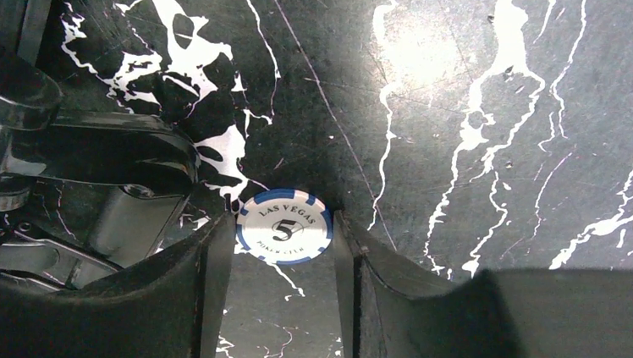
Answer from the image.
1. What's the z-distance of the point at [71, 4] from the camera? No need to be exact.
10 cm
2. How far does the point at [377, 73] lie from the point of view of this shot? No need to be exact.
12 cm
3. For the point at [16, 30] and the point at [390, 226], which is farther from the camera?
The point at [390, 226]
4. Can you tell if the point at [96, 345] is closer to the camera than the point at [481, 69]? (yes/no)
Yes
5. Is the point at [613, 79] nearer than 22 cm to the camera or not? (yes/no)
Yes
